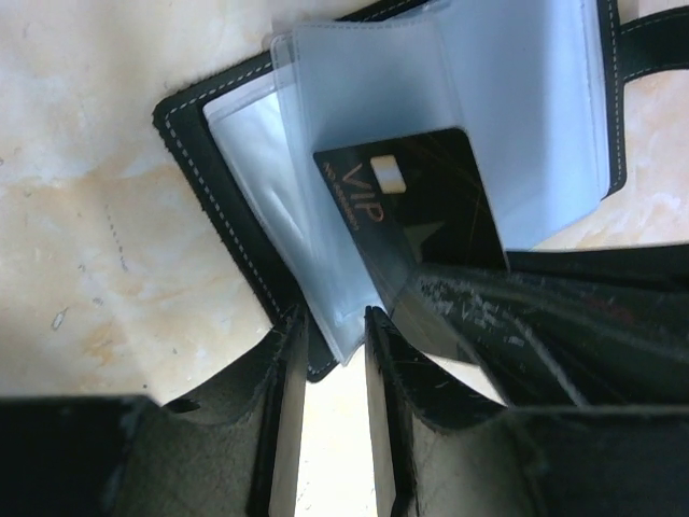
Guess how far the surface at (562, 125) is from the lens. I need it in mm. 172
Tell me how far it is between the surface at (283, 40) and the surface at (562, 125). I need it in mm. 106
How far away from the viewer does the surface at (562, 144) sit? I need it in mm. 175
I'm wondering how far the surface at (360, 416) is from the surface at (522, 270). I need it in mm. 109
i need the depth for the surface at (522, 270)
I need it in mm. 122
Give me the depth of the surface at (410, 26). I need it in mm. 141
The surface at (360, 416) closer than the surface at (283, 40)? No
